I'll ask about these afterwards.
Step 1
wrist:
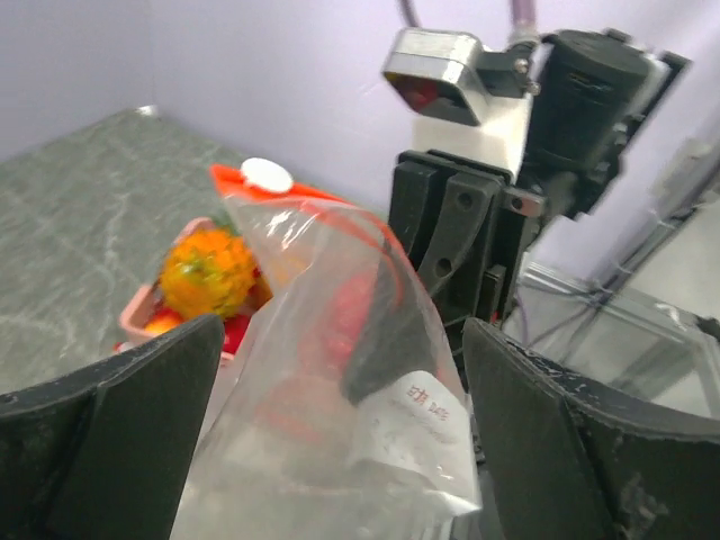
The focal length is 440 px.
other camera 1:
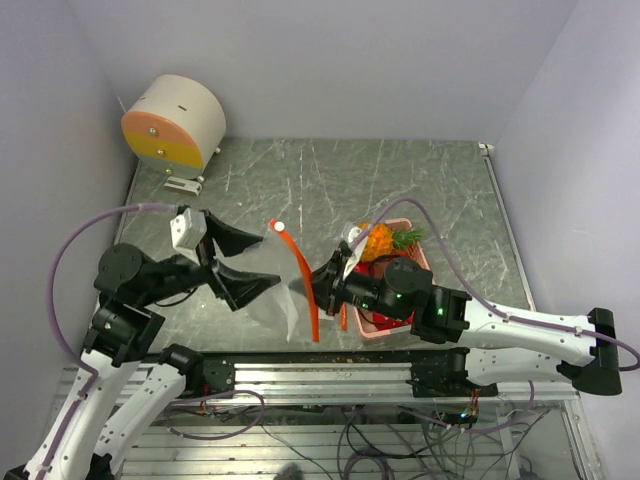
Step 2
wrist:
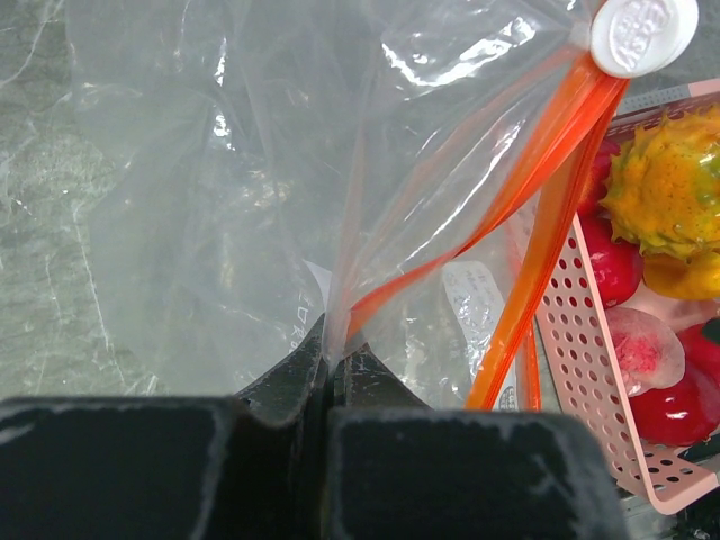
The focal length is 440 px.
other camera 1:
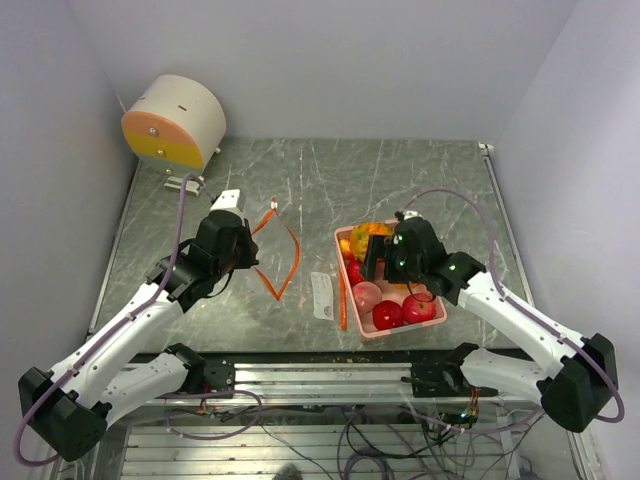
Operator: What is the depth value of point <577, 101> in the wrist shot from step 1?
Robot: Approx. 23.4 cm.
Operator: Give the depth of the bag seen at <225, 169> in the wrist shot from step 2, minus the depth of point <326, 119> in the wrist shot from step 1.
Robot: -54.1 cm.
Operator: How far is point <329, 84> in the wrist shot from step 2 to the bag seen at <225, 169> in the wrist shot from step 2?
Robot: Approx. 9.9 cm.
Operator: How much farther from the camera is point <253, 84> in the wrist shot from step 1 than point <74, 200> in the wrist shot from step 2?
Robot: 57.6 cm.
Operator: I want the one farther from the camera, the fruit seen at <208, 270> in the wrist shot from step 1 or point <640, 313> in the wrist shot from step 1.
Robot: Point <640, 313> in the wrist shot from step 1.
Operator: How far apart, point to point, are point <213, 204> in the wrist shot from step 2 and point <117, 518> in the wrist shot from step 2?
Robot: Approx. 30.4 cm.
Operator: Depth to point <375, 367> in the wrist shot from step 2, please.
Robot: Approx. 9.8 cm.
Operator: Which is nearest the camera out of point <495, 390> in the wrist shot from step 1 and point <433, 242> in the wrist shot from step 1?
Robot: Point <495, 390> in the wrist shot from step 1.
